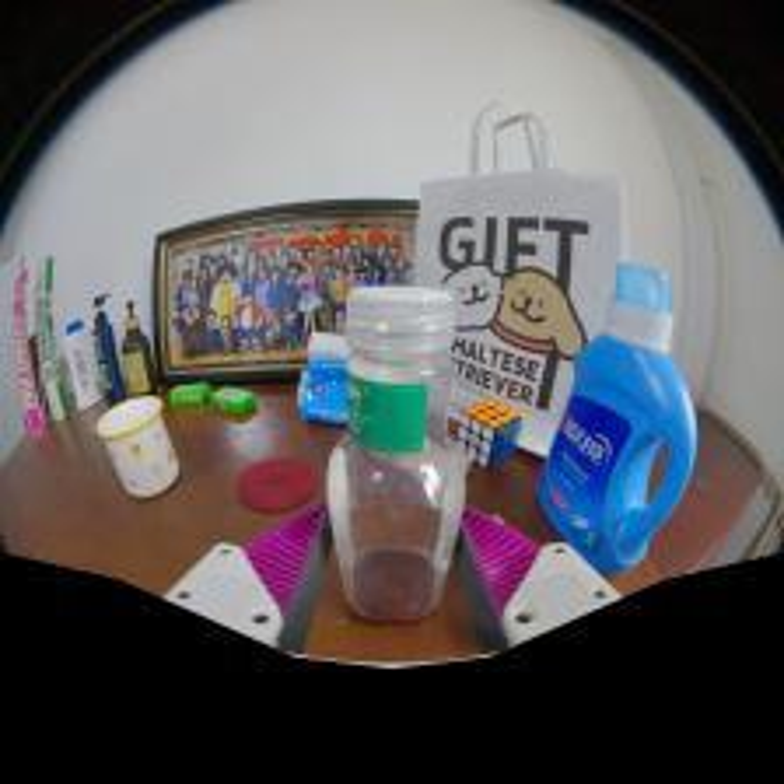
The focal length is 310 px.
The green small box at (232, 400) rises 0.9 inches from the work surface.
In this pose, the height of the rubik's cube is 2.3 inches.
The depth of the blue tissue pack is 16.2 inches.
